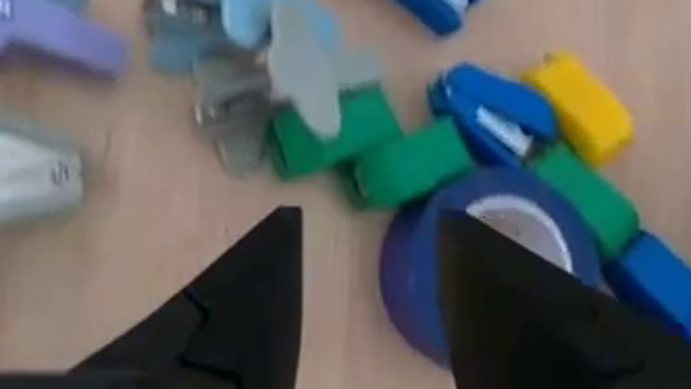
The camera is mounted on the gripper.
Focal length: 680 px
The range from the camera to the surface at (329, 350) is 8 inches.
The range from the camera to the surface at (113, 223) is 7 inches.
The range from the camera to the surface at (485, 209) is 8 inches.
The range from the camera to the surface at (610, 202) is 8 inches.
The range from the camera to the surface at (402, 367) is 8 inches.
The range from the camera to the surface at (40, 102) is 7 inches.
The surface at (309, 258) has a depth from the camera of 8 inches.
